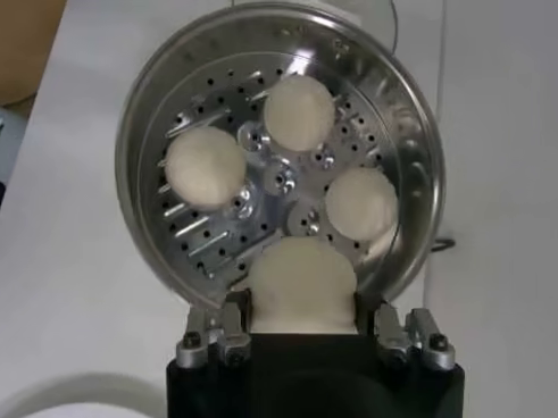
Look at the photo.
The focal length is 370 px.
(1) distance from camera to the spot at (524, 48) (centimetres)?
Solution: 68.5 cm
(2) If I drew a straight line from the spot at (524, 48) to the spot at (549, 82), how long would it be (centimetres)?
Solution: 7.9 cm
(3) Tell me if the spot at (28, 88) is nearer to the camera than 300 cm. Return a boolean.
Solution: true
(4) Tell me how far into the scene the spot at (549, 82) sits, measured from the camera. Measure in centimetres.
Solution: 68.3 cm
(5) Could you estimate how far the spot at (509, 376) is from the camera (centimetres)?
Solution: 55.3 cm
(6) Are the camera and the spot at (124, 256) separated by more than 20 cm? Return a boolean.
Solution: true
